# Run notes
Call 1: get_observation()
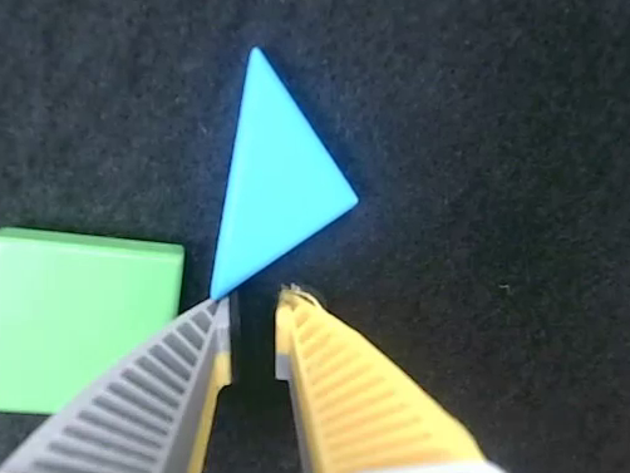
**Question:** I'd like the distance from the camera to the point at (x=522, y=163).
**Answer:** About 0.122 meters

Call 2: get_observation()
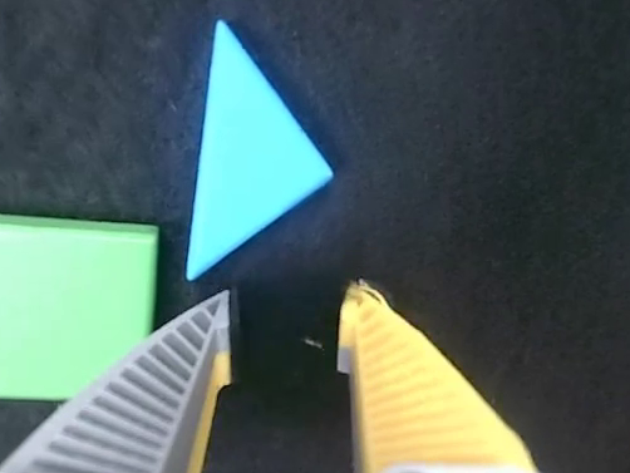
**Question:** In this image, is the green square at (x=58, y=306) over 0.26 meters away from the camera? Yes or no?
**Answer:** No

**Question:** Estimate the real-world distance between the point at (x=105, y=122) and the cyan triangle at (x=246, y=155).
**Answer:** About 0.028 meters

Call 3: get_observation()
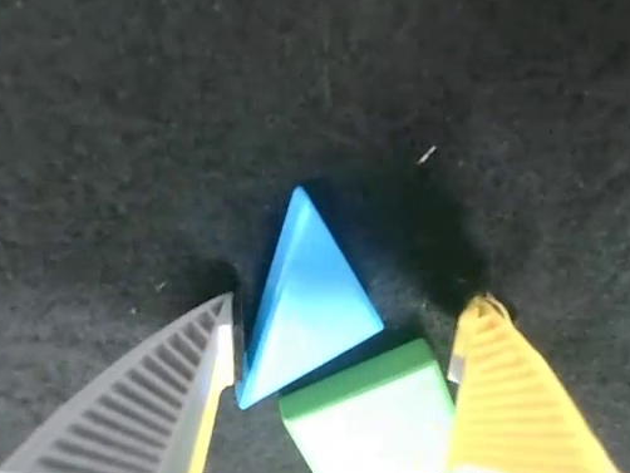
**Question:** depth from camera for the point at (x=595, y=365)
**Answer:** About 0.140 meters

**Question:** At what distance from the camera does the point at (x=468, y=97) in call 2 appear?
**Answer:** About 0.114 meters

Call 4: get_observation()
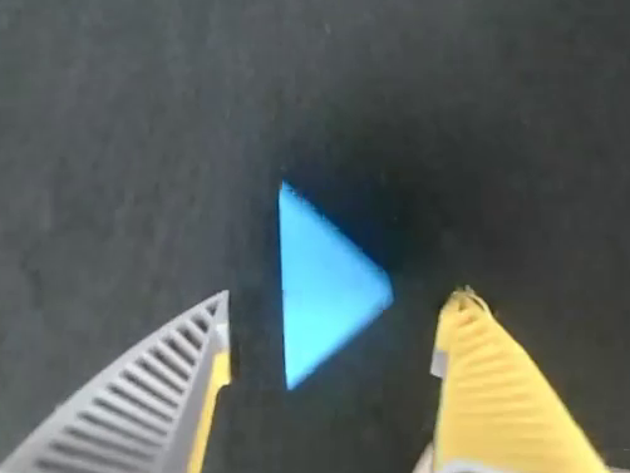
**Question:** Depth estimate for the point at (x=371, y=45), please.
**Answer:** About 0.114 meters

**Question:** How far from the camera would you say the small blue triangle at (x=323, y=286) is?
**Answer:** About 0.123 meters

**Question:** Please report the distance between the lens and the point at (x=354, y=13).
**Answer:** About 0.111 meters

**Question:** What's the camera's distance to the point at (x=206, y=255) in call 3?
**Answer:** About 0.109 meters

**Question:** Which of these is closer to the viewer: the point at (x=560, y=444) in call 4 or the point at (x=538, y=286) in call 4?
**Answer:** The point at (x=560, y=444) in call 4

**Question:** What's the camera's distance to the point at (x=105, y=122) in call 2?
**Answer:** About 0.105 meters

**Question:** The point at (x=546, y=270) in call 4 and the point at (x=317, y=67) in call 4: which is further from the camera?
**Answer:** The point at (x=546, y=270) in call 4

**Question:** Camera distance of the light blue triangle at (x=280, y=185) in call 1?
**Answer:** About 0.106 meters

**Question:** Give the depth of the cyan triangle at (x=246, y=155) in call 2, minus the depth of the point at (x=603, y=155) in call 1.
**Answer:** -0.021 meters

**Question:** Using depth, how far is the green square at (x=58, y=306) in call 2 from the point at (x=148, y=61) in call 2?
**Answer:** About 0.049 meters

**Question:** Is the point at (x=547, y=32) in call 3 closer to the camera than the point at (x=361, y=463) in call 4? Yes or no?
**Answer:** Yes

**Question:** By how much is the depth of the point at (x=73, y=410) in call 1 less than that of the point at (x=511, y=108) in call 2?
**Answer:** 0.033 meters

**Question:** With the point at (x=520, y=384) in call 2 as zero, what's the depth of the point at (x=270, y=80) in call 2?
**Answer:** About -0.028 meters

